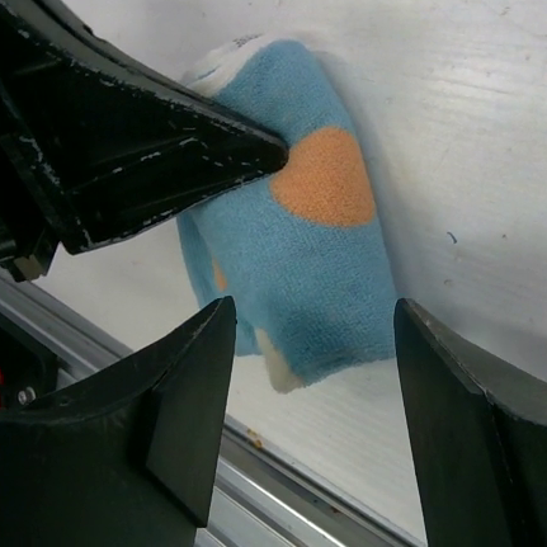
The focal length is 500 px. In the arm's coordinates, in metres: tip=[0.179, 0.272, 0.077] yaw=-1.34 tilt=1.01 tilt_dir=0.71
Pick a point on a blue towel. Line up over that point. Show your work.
Blue towel: at (289, 243)
Spot straight below the gripper: (370, 299)
Gap right in the image ~ -0.026 m
Gap up in the image ~ 0.020 m
Image right, in the arm's axes = (cos(yaw), sin(yaw)) = (cos(-1.34), sin(-1.34)) = (0.229, -0.973)
Image up, in the arm's axes = (-sin(yaw), cos(yaw)) = (0.973, 0.229)
Move = gap right * image right + gap up * image up = -0.026 * (0.229, -0.973) + 0.020 * (0.973, 0.229) = (0.014, 0.030) m
Goal = tip + move = (0.179, 0.272) + (0.014, 0.030) = (0.193, 0.302) m
Length of the move = sqrt(0.014**2 + 0.030**2) = 0.033 m
Lined up before the move (within 0.02 m)? 0.033 >= 0.02, so no
